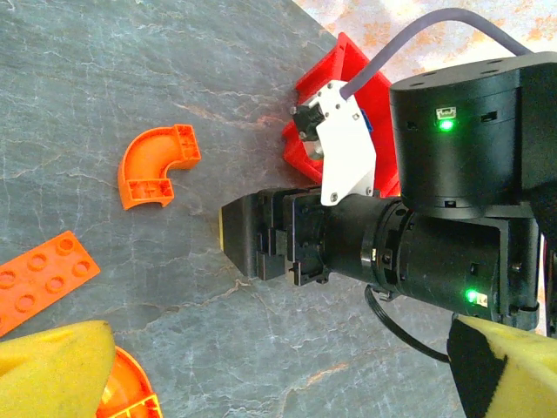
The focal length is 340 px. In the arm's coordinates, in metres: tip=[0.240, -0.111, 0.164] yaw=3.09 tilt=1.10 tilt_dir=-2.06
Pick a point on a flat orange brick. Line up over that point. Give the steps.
Flat orange brick: pixel (39, 279)
Going straight down, the gripper lands at: (111, 366)
Error right in the image ≈ -0.050 m
Error up in the image ≈ 0.041 m
Image right, in the arm's axes = (cos(yaw), sin(yaw)) = (cos(3.09), sin(3.09)) = (-0.999, 0.052)
Image up, in the arm's axes = (-sin(yaw), cos(yaw)) = (-0.052, -0.999)
Move = error right * image right + error up * image up = -0.050 * (-0.999, 0.052) + 0.041 * (-0.052, -0.999) = (0.048, -0.044) m
Goal = tip + move = (0.240, -0.111) + (0.048, -0.044) = (0.288, -0.155) m
Distance to move = sqrt(0.048^2 + (-0.044)^2) = 0.065 m
Lined up to begin with (within 0.02 m)? 0.065 >= 0.02, so no
